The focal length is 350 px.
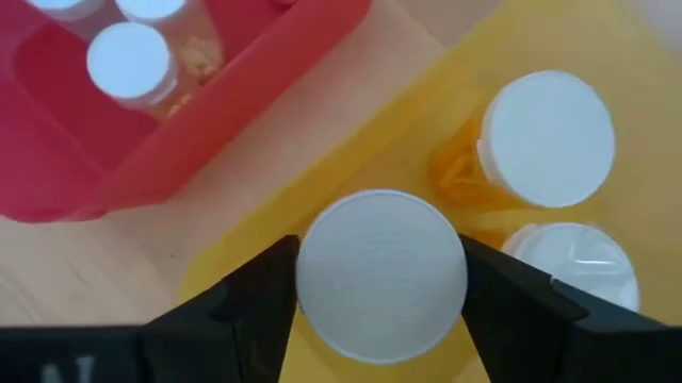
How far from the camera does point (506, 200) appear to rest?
0.404 feet

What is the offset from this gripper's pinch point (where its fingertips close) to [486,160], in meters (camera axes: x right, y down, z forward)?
(0.039, -0.030, 0.006)

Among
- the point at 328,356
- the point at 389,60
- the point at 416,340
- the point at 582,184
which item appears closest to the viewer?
the point at 416,340

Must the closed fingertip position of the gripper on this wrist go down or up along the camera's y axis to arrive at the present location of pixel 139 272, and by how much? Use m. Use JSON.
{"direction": "down", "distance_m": 0.019}

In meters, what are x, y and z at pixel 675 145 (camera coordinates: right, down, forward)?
(0.189, -0.027, 0.192)

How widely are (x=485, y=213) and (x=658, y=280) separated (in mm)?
103

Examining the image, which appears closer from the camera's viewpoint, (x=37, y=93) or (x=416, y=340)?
(x=416, y=340)

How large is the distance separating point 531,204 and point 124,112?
184 mm

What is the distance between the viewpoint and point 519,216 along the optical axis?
0.578 feet

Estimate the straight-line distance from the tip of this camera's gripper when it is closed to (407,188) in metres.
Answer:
0.073

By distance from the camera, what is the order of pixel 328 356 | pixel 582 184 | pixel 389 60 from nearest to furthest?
1. pixel 582 184
2. pixel 328 356
3. pixel 389 60

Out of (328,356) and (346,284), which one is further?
(328,356)

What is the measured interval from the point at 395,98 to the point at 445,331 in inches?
4.97

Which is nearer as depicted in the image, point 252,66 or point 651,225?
point 252,66

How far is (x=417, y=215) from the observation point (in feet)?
0.304

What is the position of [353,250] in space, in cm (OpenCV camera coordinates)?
(0.4, 1.5, 9.1)

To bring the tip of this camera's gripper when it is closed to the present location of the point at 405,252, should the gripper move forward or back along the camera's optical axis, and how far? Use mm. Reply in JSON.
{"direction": "back", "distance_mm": 18}

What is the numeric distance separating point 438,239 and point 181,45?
11.5 centimetres

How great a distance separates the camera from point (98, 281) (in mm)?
159

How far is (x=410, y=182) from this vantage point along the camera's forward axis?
175 mm

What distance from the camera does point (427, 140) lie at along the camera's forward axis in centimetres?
17.9

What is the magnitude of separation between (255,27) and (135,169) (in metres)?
0.107

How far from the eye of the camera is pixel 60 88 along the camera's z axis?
0.549 feet

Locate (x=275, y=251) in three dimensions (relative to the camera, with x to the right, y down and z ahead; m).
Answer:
(-0.017, 0.016, 0.091)

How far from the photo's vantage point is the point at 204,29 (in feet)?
0.445

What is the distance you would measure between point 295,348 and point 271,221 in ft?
0.200

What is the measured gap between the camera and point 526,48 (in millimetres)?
192
